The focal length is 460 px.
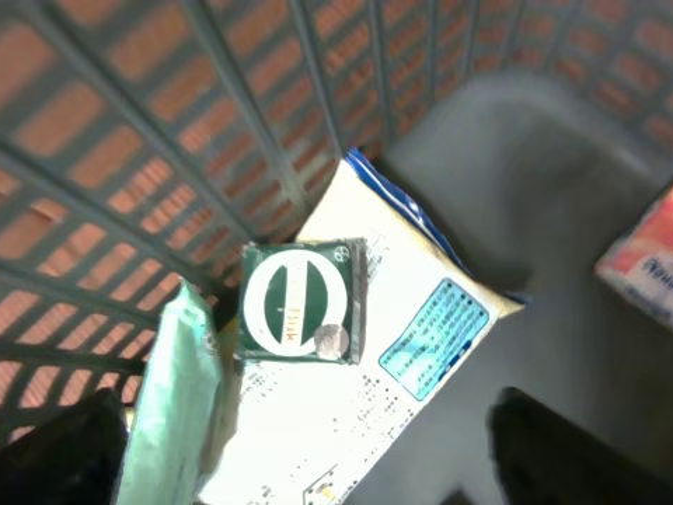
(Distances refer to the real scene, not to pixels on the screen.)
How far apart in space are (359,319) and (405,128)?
0.127 metres

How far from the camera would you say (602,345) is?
0.265 metres

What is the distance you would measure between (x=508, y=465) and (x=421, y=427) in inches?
7.53

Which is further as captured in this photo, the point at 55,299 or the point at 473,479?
the point at 473,479

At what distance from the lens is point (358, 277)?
24.2cm

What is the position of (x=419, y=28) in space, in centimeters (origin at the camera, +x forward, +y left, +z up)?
(22.5, -4.0, 10.9)

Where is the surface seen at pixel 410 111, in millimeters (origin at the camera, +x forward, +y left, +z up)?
(277, -44, 85)

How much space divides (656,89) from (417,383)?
8.03 inches

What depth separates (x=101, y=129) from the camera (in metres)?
0.141

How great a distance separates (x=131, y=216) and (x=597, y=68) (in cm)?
26.6

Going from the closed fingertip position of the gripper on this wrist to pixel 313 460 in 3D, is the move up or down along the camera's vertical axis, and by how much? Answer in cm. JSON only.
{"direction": "down", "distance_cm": 7.2}

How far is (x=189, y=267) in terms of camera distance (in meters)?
0.232

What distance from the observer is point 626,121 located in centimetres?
28.3

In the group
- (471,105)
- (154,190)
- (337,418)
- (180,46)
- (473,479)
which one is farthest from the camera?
(471,105)

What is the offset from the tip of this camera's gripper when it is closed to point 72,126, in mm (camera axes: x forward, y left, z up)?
(37, 72, 72)

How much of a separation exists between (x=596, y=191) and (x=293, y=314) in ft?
0.660

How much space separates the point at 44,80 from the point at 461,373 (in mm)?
247

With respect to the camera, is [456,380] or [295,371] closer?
[295,371]

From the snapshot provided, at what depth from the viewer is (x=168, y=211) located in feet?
0.629

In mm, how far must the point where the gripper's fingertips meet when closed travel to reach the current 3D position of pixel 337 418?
148

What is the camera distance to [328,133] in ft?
0.775

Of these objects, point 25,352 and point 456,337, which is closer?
point 25,352

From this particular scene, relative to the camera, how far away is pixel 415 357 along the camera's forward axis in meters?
0.238

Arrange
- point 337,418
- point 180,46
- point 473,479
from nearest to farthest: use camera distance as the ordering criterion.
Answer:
point 180,46
point 337,418
point 473,479

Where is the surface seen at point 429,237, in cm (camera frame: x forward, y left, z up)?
(25.9, -5.1, 0.8)

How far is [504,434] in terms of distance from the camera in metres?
0.089

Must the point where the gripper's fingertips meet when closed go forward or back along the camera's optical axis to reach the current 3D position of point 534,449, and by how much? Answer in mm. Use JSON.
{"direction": "back", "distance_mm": 19}
